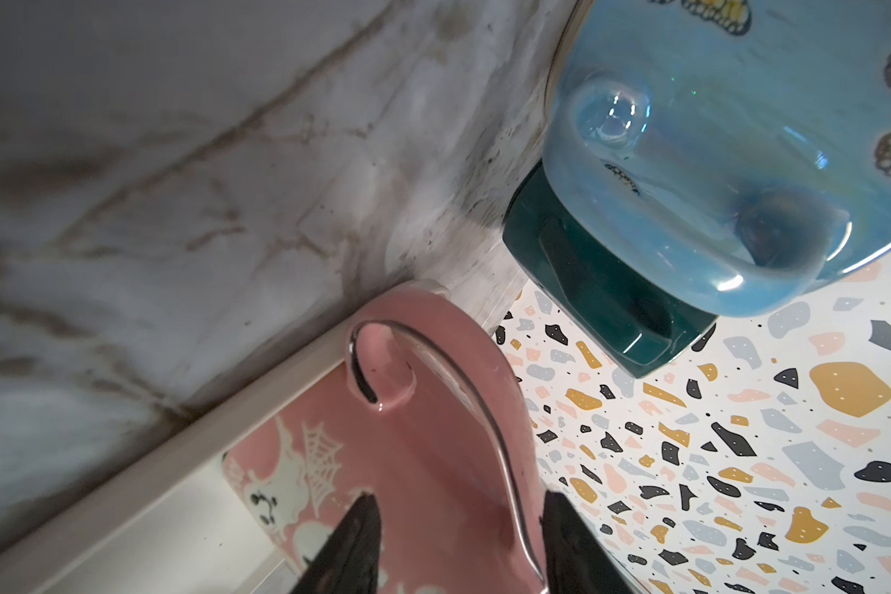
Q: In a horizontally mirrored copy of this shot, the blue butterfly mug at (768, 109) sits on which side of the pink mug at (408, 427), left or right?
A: left
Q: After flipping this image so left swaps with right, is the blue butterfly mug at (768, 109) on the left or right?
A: left
